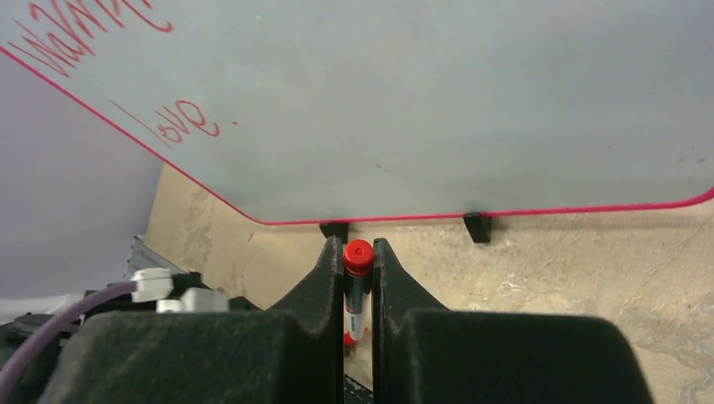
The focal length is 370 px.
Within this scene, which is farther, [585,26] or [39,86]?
[39,86]

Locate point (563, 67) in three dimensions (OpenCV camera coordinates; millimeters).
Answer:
(85, -59, 153)

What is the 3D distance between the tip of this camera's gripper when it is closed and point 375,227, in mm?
213

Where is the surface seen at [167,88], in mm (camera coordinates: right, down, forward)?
(-139, -84, 257)

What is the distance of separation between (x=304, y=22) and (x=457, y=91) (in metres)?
0.081

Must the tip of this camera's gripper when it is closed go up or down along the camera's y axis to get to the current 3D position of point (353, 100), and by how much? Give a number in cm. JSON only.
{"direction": "up", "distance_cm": 8.8}

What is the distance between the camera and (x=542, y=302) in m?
0.258

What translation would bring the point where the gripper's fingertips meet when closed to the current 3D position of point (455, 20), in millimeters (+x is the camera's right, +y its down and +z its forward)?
(40, -103, 1)

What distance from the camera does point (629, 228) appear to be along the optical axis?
9.21 inches

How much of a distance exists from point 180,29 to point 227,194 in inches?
8.59

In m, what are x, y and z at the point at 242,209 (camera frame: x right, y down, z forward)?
(-0.141, 0.002, 0.424)

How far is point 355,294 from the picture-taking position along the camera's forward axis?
0.127 meters

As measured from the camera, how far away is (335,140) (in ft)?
0.821

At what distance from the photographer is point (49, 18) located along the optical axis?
23.0cm

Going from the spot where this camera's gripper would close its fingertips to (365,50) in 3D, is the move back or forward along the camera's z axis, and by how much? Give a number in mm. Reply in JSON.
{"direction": "forward", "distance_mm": 29}

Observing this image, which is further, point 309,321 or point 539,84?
point 539,84

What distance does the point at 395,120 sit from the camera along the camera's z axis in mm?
215

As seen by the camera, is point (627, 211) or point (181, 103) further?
point (181, 103)

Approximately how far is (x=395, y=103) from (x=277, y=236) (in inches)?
11.63

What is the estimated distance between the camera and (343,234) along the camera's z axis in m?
0.374

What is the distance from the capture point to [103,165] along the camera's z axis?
65.7cm

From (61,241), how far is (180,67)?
595 millimetres

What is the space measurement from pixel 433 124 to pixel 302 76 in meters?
0.079

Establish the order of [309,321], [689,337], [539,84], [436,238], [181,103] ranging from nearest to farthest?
[309,321] < [539,84] < [689,337] < [181,103] < [436,238]

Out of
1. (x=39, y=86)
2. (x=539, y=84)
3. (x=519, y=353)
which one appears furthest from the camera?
(x=39, y=86)

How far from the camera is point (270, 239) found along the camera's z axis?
46.1 centimetres

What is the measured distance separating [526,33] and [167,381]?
0.540 feet
